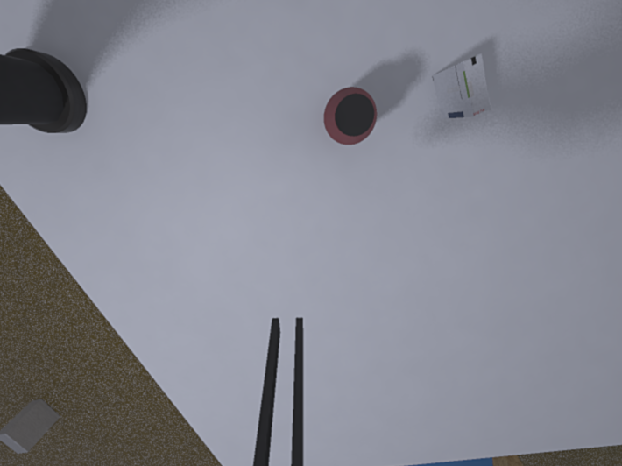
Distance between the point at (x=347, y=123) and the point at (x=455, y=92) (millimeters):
138
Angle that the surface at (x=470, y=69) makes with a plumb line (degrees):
89
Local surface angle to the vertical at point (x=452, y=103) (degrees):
0
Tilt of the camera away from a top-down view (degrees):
23
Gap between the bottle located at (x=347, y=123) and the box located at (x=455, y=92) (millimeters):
82
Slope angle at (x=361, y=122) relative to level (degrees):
0
